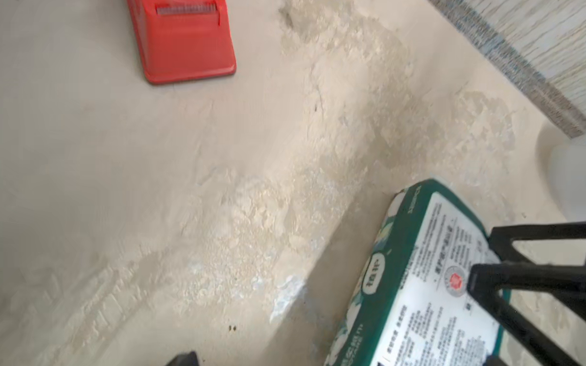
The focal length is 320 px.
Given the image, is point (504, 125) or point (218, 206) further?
point (504, 125)

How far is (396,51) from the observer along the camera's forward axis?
28.0 centimetres

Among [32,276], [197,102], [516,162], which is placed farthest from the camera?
[516,162]

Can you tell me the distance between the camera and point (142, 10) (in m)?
0.198

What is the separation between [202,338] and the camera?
0.208 m

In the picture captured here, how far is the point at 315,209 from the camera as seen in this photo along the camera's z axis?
0.236 meters

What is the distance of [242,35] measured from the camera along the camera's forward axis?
244 mm

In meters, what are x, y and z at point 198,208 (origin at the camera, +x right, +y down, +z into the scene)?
(-0.058, 0.015, 0.219)

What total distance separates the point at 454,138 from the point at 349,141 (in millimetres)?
108

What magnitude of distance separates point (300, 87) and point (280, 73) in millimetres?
18

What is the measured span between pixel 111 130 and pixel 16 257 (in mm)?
77

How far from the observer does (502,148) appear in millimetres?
291

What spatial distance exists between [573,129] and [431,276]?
29.0cm

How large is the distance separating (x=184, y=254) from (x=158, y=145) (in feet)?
0.217

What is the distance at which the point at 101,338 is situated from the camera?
0.197 m

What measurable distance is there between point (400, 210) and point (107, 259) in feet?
0.612

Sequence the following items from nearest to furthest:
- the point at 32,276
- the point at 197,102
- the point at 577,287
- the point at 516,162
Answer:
the point at 577,287
the point at 32,276
the point at 197,102
the point at 516,162

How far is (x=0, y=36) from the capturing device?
0.209 metres

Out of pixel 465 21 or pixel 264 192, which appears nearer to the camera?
pixel 264 192

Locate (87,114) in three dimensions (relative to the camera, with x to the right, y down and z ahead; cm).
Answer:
(-12.0, -3.9, 21.2)

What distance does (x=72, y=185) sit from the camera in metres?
0.205

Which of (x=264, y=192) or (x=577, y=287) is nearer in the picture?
(x=577, y=287)

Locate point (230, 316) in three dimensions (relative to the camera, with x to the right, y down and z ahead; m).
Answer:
(-0.037, 0.077, 0.213)
